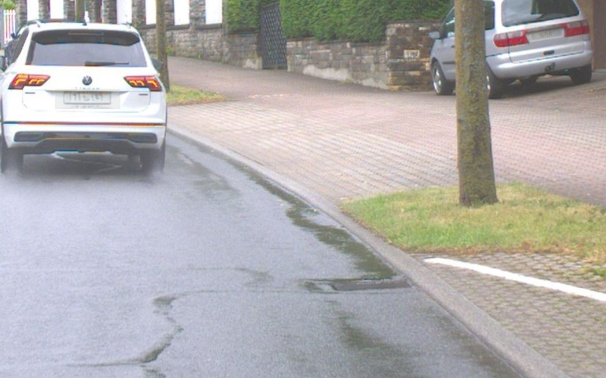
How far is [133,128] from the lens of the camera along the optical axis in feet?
82.1

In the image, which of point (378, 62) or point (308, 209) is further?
point (378, 62)

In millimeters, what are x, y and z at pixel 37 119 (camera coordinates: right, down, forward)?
(-2779, -713, 24817)

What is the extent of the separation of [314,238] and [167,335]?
554cm

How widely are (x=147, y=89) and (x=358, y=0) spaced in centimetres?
2406

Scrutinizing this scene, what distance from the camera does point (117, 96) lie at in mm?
24884

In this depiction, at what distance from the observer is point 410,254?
1621cm

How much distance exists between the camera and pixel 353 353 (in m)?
11.6

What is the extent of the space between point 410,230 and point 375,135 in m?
12.0

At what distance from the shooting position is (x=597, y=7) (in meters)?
39.1

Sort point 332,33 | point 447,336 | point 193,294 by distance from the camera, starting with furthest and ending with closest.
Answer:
1. point 332,33
2. point 193,294
3. point 447,336

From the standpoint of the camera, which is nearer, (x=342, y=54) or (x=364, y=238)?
(x=364, y=238)

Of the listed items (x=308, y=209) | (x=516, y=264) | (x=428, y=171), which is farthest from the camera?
(x=428, y=171)

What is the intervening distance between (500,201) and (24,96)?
25.8 ft

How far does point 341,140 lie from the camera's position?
95.4 ft

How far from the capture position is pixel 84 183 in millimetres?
24938

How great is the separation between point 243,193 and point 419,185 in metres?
1.95

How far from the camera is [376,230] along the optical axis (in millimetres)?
18083

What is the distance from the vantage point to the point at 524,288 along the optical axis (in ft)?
45.8

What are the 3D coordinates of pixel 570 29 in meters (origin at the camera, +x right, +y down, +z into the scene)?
(4.34, -2.57, 38.89)

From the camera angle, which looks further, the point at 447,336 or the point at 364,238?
the point at 364,238

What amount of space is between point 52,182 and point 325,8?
2712 centimetres

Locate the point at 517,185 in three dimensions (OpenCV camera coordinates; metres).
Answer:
(1.80, -0.03, 20.11)
